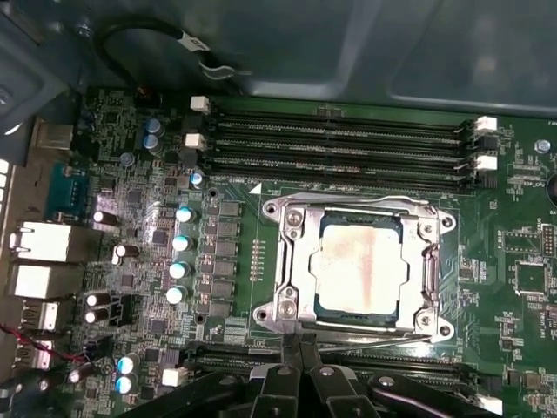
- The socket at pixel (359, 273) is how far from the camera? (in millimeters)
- 174mm
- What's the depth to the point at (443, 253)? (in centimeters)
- 18.2cm
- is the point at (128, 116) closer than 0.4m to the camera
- Yes
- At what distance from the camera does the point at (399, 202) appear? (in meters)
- 0.183m
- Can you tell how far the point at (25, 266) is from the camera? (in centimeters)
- 15.6cm
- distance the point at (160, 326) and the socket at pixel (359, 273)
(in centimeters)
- 10.6cm
